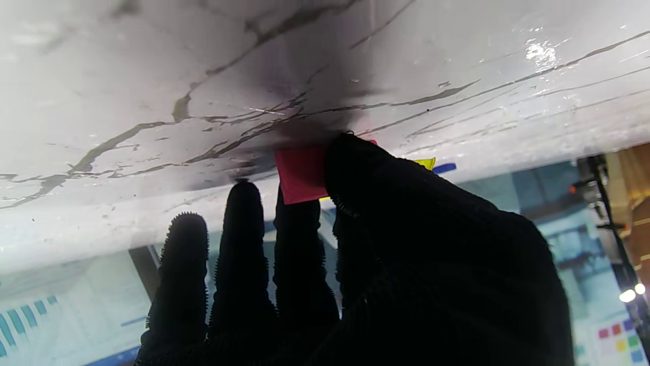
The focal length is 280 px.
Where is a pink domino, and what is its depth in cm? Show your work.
Location: (300, 174)
Opposite edges: (299, 148), (304, 201)
Size in the image = √((304 - 299)² + (201 - 148)²) = 53 px
Physical size ≈ 1.8 cm
Distance = focal length × physical size / size in the image = 280 × 1.8 / 53 = 9.5 cm
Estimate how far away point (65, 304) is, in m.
0.514
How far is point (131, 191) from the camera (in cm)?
11.3
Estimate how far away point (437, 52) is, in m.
0.060
